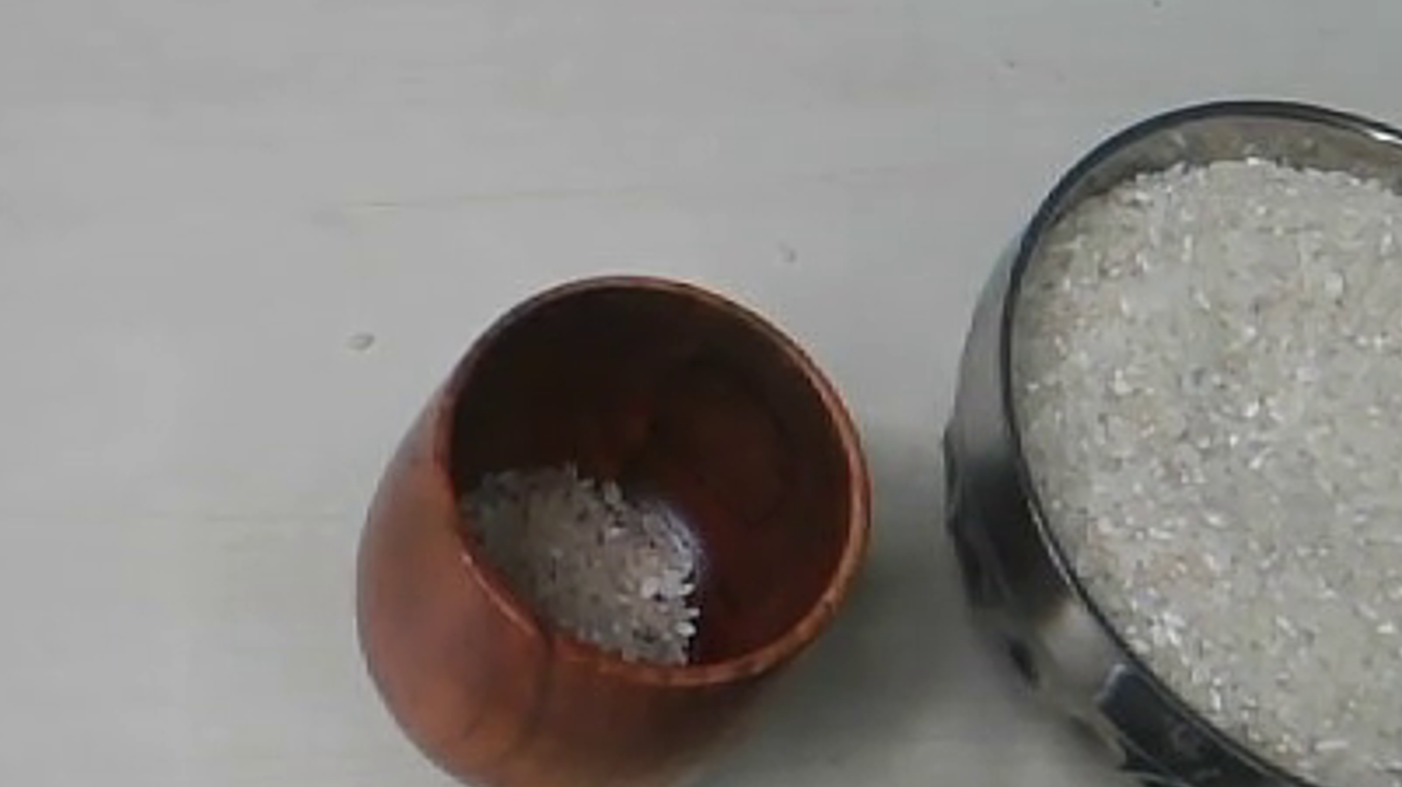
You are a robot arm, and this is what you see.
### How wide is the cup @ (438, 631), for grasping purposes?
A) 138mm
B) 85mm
B

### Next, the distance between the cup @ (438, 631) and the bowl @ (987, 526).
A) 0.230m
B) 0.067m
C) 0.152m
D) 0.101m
D

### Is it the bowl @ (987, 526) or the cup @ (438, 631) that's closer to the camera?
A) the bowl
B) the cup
B

